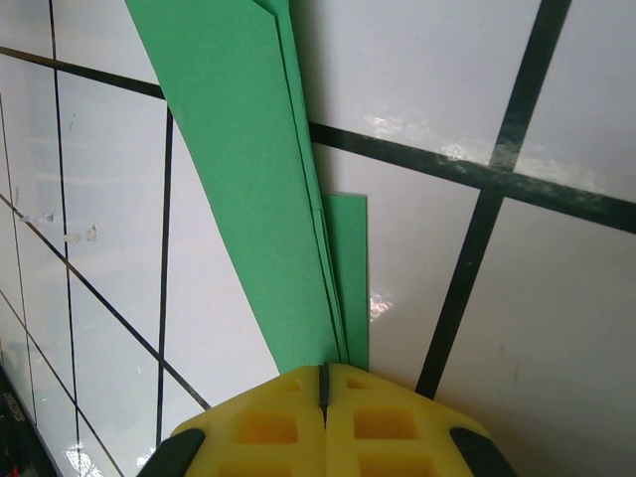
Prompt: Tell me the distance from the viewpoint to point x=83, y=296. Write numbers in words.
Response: twenty centimetres

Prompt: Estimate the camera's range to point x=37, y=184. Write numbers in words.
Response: twenty-two centimetres

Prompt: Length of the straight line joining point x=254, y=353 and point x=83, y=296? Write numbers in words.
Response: fourteen centimetres

